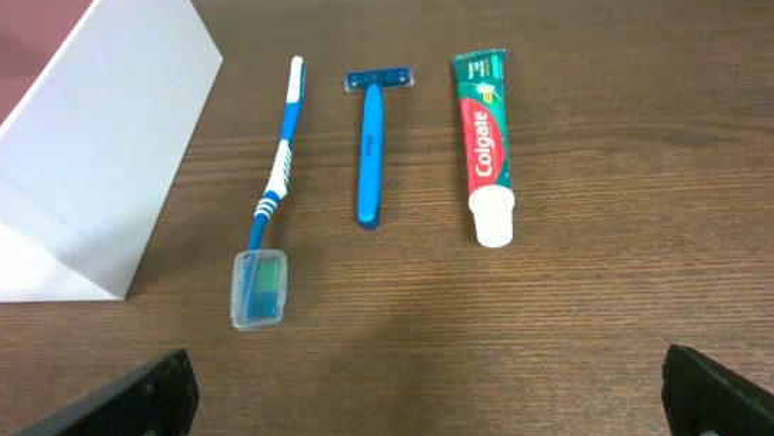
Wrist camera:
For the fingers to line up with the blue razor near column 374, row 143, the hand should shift 24 mm left.
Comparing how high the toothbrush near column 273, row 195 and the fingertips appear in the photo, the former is higher.
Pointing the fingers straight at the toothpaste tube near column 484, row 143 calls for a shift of 33 mm right and 2 mm up.
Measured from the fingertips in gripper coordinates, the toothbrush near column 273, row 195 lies 78 mm left, 26 mm down and 155 mm forward.
